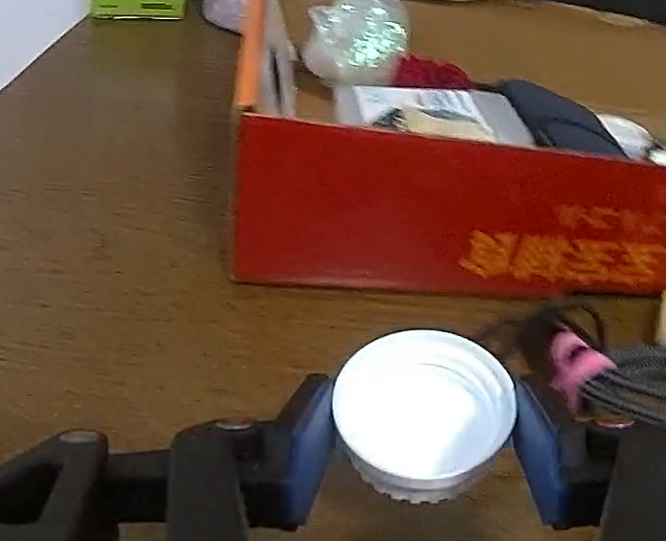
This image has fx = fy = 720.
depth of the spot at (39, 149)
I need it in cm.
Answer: Roughly 33.8 cm.
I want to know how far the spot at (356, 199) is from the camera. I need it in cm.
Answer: I'd estimate 24.7 cm.
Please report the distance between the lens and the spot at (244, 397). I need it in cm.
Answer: About 22.8 cm.
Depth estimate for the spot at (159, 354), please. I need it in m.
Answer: Roughly 0.239 m from the viewpoint.
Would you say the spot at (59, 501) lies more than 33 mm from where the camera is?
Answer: yes
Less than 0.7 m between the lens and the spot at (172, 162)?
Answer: yes
